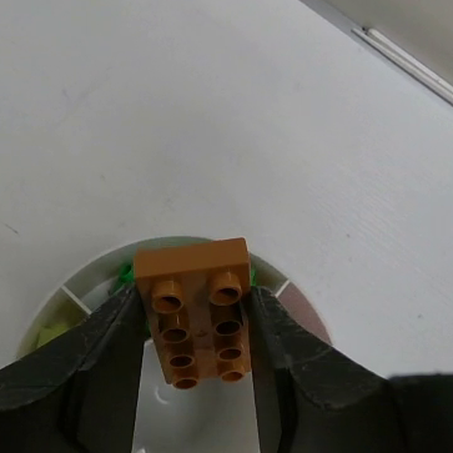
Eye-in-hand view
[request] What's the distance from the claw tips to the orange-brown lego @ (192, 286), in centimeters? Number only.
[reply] 1.3
